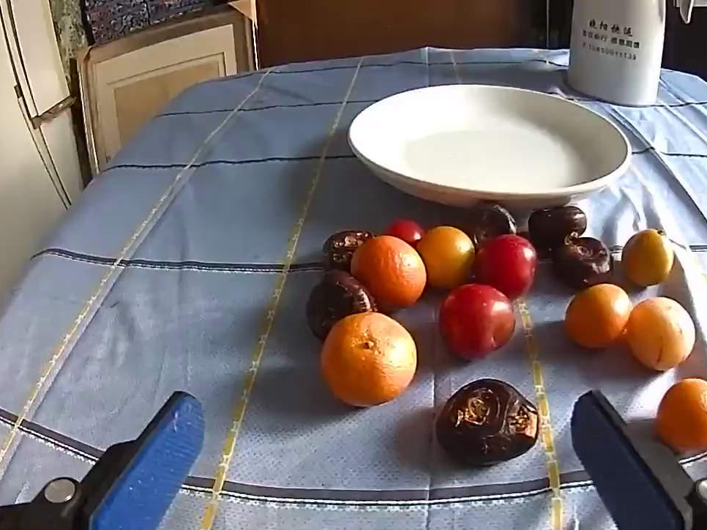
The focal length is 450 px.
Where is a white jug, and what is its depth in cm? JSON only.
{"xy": [618, 9], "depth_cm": 45.9}
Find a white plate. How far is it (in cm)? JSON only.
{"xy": [459, 144], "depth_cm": 42.8}
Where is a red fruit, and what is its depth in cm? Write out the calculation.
Location: (476, 315)
Edge pixels: (442, 335), (510, 302)
Size in the image = sqrt((510 - 442)^2 + (335 - 302)^2) = 76 px
Real size: about 4.0 cm
Distance = focal length * real size / size in the image = 450 * 4.0 / 76 = 23.7 cm
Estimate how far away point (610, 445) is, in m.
0.09
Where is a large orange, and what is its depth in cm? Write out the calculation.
Location: (370, 356)
Edge pixels: (320, 359), (416, 359)
Size in the image = 416 - 320 = 96 px
Real size: about 4.5 cm
Distance = focal length * real size / size in the image = 450 * 4.5 / 96 = 21.1 cm
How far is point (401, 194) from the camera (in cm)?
37.6
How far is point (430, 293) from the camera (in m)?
0.28
